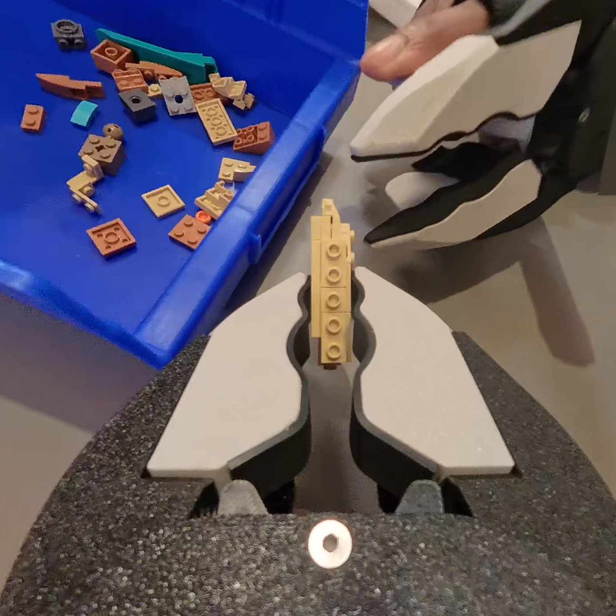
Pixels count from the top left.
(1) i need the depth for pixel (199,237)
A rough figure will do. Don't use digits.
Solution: nineteen centimetres
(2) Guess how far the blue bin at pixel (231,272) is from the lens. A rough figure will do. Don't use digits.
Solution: fourteen centimetres
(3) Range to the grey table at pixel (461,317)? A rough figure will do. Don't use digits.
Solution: twenty-one centimetres
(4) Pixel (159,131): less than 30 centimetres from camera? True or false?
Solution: true
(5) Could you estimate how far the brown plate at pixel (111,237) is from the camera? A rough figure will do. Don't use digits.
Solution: eighteen centimetres
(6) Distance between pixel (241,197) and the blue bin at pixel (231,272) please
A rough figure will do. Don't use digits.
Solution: three centimetres
